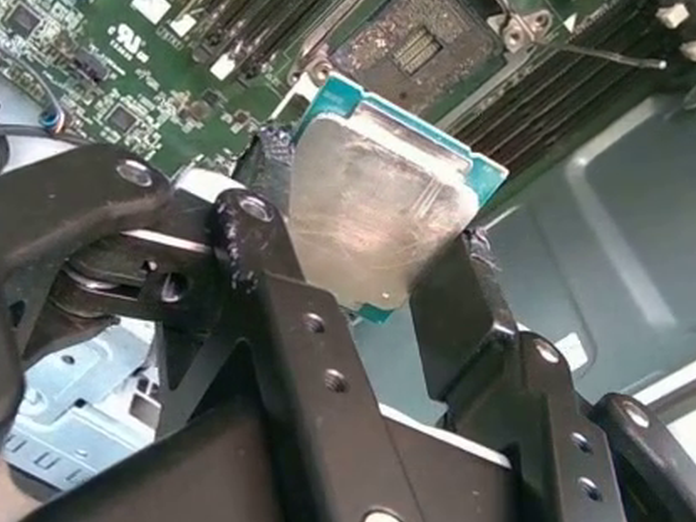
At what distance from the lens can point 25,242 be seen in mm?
77

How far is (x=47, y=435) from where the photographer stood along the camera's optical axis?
320 mm

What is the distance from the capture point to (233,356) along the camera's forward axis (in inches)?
3.55

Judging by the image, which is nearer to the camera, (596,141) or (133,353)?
(133,353)

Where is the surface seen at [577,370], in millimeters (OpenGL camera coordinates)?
(84, -40, -248)

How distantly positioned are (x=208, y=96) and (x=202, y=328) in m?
0.219

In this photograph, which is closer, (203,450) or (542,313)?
(203,450)

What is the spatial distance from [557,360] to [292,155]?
65 mm

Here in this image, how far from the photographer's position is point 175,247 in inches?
4.00

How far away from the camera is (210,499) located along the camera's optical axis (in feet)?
0.210

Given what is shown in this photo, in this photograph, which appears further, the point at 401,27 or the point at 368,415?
the point at 401,27

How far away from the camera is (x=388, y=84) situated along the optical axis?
0.300 metres

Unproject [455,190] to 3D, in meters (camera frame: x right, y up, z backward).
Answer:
(0.023, 0.015, -0.143)

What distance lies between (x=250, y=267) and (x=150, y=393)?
27.0 cm

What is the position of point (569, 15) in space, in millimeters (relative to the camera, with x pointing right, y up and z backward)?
(95, 105, -287)

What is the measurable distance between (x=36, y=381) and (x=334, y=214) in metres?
0.218

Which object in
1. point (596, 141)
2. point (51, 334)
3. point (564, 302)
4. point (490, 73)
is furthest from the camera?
point (596, 141)

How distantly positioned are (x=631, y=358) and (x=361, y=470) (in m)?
0.192

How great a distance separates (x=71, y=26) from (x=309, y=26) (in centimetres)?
10.4

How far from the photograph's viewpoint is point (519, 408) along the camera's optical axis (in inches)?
4.08

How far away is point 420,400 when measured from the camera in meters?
0.293

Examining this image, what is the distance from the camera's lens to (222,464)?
6.8 cm

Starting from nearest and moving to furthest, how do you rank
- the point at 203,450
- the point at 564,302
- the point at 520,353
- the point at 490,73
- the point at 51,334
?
the point at 203,450 → the point at 51,334 → the point at 520,353 → the point at 564,302 → the point at 490,73
